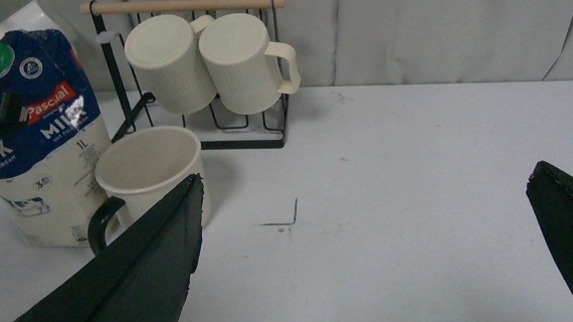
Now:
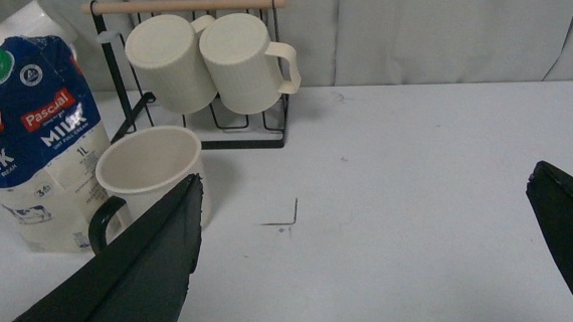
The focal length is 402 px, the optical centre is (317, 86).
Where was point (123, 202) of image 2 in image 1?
[122, 203]
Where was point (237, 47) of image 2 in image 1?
[237, 47]
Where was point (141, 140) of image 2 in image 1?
[140, 140]
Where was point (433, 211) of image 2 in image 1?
[433, 211]
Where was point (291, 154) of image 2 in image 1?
[290, 154]
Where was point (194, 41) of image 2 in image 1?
[193, 41]
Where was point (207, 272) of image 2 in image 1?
[208, 272]
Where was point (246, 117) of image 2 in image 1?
[246, 117]
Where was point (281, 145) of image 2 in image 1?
[281, 145]
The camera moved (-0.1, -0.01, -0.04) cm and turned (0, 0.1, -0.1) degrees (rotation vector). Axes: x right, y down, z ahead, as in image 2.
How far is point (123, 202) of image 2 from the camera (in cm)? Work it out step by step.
Same point in image 1: (122, 203)
Lens distortion: small
Corrected for the turn = (122, 203) rotated by (0, -0.1, 0.1) degrees = (121, 203)
Parallax in x = 121 - 123 = -2 px, too small to triangulate
Estimated depth ≈ 34.1 cm
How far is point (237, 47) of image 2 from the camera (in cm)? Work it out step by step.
Same point in image 1: (237, 47)
Lens distortion: small
Corrected for the turn = (237, 47) rotated by (0, -0.1, 0.1) degrees = (236, 47)
Parallax in x = 236 - 237 = -1 px, too small to triangulate
Estimated depth ≈ 41.9 cm
